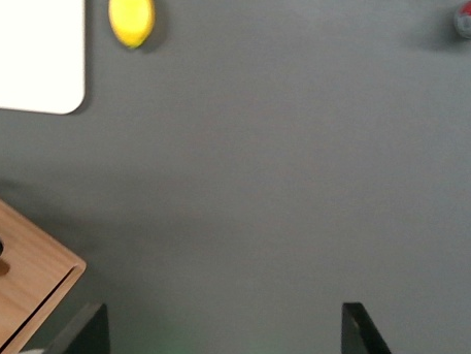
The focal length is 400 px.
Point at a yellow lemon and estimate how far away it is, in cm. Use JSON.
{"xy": [130, 2], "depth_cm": 51.8}
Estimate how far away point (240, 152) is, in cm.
61.5
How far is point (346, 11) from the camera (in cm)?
56.2
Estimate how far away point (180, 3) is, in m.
0.557
